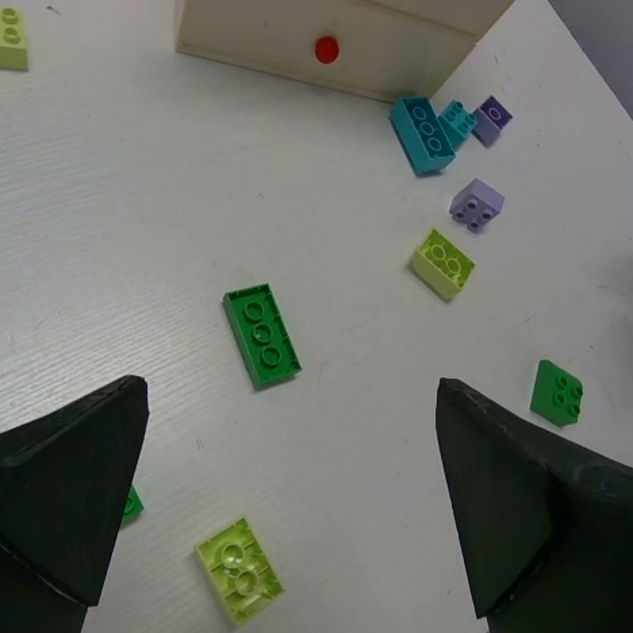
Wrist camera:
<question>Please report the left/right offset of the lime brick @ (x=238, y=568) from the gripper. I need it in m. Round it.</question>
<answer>0.03 left</answer>
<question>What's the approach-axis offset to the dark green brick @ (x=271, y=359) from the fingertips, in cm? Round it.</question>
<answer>12</answer>
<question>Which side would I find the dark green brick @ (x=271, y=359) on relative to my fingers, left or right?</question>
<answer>left</answer>
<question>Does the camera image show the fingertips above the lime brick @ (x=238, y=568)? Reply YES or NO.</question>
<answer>YES</answer>
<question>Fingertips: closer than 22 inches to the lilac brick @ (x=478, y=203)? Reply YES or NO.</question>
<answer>YES</answer>
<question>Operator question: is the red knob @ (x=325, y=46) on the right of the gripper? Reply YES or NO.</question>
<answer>YES</answer>
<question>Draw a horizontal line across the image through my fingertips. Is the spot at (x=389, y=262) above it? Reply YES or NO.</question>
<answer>YES</answer>
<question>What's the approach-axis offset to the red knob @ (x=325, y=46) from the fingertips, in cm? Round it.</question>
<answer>35</answer>
